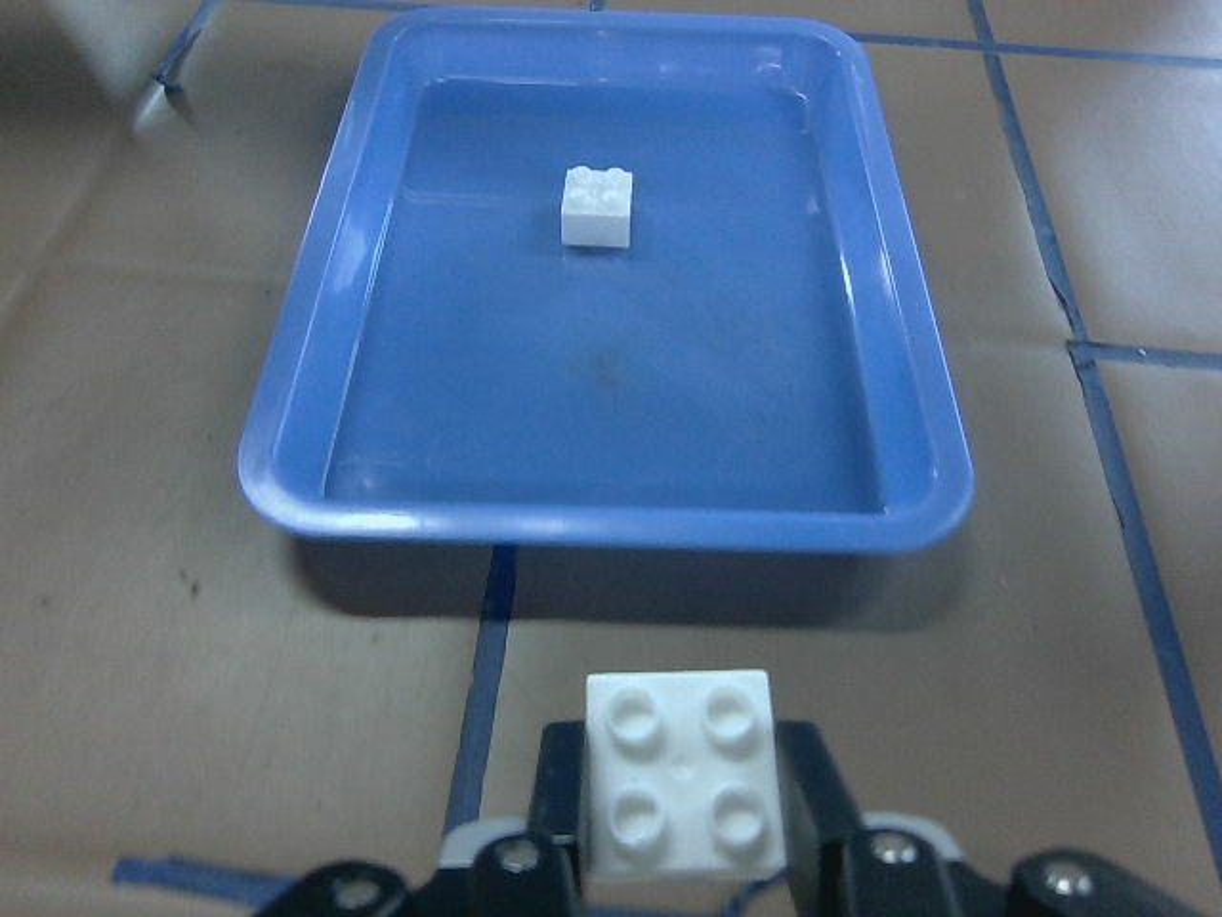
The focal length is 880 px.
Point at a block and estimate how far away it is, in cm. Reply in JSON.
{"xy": [680, 753], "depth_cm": 14.5}
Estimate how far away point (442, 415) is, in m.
0.363
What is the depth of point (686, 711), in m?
0.148
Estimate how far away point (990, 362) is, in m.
0.387
